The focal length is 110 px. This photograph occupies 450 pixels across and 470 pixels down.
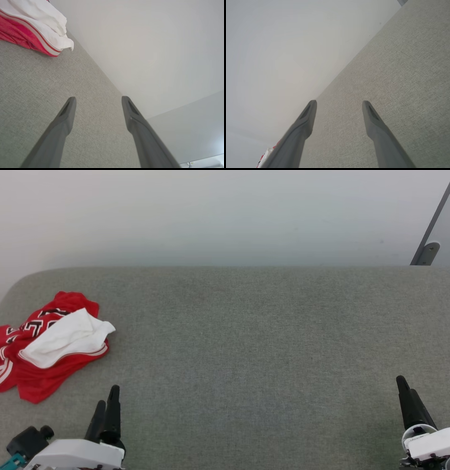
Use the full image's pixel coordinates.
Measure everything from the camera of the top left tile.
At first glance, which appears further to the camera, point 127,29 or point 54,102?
point 127,29

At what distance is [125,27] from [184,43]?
0.274 m

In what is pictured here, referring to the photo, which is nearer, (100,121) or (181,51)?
(100,121)

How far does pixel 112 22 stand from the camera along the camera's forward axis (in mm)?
470

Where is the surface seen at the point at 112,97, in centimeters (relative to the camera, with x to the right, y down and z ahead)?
(0.1, 4.0, 33.8)

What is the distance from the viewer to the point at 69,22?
471mm

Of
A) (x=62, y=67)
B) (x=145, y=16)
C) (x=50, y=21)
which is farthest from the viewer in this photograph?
(x=145, y=16)

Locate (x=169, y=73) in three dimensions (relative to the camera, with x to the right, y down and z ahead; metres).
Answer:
(0.304, -0.057, 0.635)

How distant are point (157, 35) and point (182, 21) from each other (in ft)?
0.338

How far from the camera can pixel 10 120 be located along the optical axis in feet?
0.420

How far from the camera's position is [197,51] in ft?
1.828

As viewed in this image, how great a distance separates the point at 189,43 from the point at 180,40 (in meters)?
0.048

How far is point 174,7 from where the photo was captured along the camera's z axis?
441mm

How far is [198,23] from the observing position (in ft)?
1.564

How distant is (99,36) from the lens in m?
0.507

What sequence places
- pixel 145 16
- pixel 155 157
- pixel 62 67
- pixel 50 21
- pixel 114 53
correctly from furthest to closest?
pixel 114 53, pixel 145 16, pixel 62 67, pixel 50 21, pixel 155 157

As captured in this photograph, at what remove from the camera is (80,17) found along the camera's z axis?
0.457 meters

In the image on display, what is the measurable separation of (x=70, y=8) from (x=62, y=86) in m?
0.395

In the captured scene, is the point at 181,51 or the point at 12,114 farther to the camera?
the point at 181,51

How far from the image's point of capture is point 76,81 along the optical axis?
0.246 m

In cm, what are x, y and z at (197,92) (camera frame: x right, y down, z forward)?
(50.8, 5.3, 71.7)

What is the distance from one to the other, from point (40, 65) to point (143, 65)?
1.666 feet

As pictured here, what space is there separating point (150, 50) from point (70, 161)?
53.1 cm
